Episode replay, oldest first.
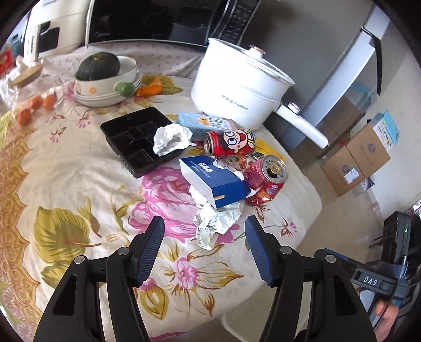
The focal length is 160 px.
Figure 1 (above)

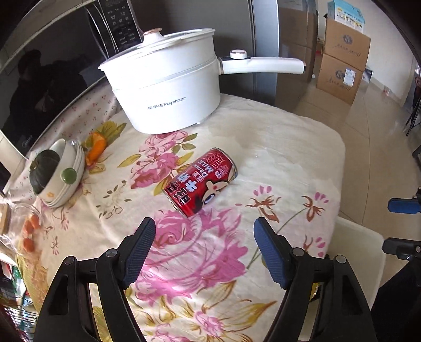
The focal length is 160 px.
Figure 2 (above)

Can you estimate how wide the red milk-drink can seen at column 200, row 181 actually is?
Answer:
about 1.8 inches
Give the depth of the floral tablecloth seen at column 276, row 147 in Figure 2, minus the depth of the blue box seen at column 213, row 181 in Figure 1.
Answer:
2.3 inches
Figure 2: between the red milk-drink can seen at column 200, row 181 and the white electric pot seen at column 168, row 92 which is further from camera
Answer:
the white electric pot
